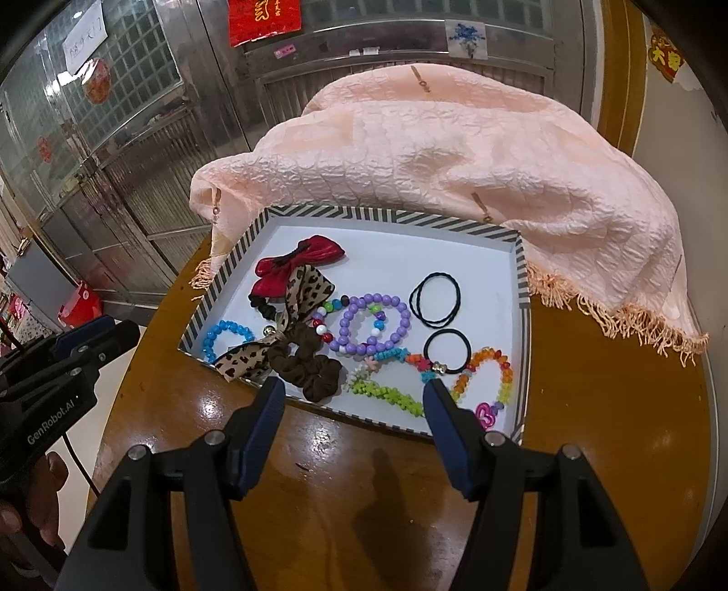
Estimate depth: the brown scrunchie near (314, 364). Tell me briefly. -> The distance between the lens and the brown scrunchie near (314, 364) is 0.241 m.
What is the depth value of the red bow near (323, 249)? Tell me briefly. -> The red bow near (323, 249) sits 0.316 m from the camera.
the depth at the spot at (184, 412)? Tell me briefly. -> The spot at (184, 412) is at a depth of 0.252 m.
